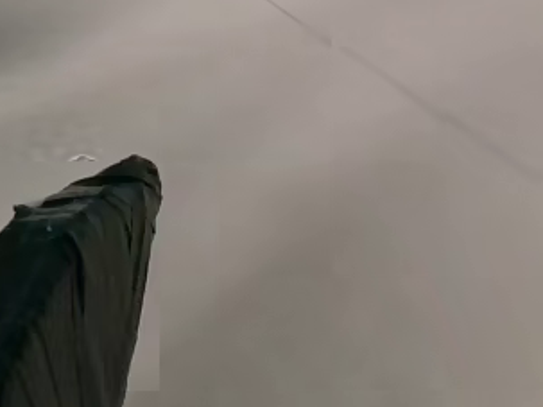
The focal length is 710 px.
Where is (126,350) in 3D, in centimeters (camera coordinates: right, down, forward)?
(-1.8, 1.8, 9.3)

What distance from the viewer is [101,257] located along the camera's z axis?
8.0cm

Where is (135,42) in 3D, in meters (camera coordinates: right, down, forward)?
(-0.056, -0.067, 0.293)

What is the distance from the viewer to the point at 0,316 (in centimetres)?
6.4

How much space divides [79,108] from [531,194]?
169 mm

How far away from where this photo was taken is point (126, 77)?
0.28 metres

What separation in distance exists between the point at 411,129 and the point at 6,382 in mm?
233

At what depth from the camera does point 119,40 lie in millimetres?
293

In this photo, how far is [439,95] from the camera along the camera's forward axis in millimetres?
292

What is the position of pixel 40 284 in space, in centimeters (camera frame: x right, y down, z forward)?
(-2.1, 0.7, 6.7)

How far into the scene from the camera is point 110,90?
0.27 m

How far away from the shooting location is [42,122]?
0.834 ft

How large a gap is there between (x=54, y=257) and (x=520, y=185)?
22.3 cm

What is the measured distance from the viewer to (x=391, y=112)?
0.925 feet

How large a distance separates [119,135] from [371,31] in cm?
13.1

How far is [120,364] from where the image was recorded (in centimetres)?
9.0
